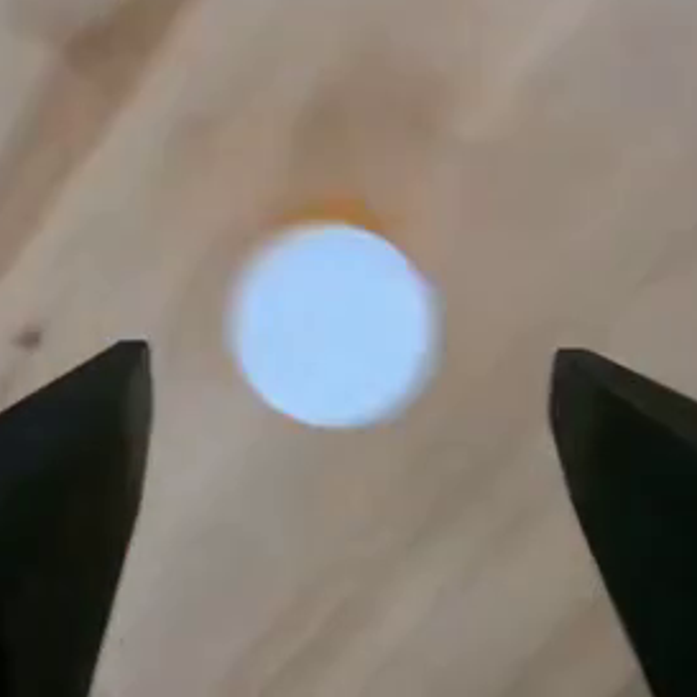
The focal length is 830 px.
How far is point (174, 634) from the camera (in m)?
0.272
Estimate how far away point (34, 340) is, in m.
0.252
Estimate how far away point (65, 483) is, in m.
0.074
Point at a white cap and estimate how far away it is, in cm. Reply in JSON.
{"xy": [330, 312], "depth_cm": 18.0}
